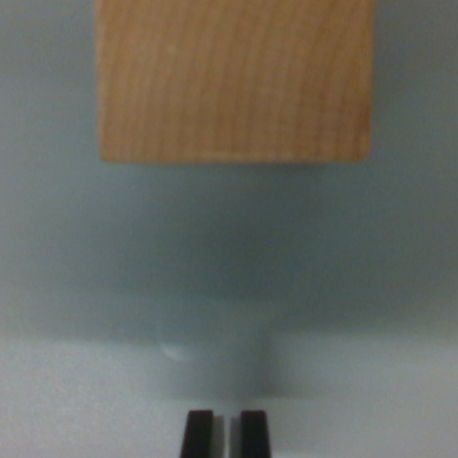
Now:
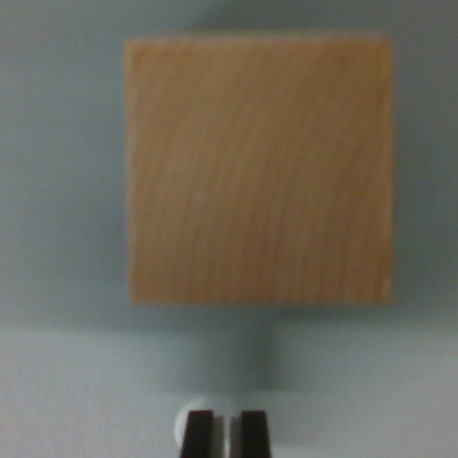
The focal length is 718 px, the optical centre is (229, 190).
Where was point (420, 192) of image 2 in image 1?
[405, 85]
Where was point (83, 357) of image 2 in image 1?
[60, 255]
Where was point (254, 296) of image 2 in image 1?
[228, 153]
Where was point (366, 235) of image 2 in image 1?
[344, 89]
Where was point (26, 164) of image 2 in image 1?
[0, 55]
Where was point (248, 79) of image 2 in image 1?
out of view
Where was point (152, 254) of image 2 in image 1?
[123, 109]
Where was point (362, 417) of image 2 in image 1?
[346, 317]
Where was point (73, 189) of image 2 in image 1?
[49, 81]
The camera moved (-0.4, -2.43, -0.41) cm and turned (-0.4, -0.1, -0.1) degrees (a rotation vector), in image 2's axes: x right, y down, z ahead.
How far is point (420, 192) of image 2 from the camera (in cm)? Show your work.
Same point in image 1: (405, 85)
Lens distortion: small
With the camera's turn undone = (405, 85) rotated by (0.4, 0.1, 0.1) degrees = (407, 80)
Parallax in y = 80 − 192 = -112 px
Pixels from centre = 80 − 190 = -110 px
Depth = (focal length × move down − pixels from centre × move ahead) / parallax = (718 × (-2.43) − (-110) × (-0.41)) / (-112) = (-1744.74 − 45.1) / (-112) = -1789.84 / (-112) = 16.0 cm
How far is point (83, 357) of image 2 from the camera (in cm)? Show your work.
Same point in image 1: (60, 255)
Lens distortion: small
With the camera's turn undone = (60, 255) rotated by (0.4, 0.1, 0.1) degrees = (61, 250)
Parallax in y = 250 − 357 = -107 px
Pixels from centre = 250 − 190 = 60 px
Depth = (focal length × move down − pixels from centre × move ahead) / parallax = (718 × (-2.43) − 60 × (-0.41)) / (-107) = (-1744.74 − (-24.6)) / (-107) = -1720.14 / (-107) = 16.1 cm
